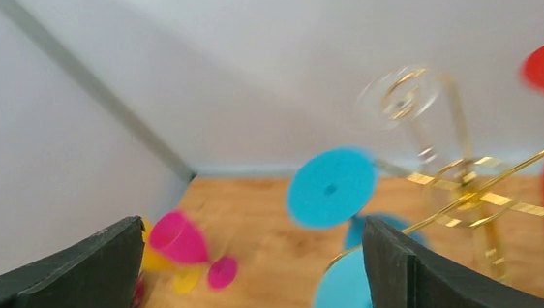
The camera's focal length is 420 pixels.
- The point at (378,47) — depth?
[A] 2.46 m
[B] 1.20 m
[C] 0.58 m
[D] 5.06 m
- [C]
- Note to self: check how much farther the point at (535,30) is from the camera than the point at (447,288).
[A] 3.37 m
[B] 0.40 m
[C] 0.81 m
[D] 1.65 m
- [B]
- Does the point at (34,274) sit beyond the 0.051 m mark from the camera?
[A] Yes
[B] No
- [A]
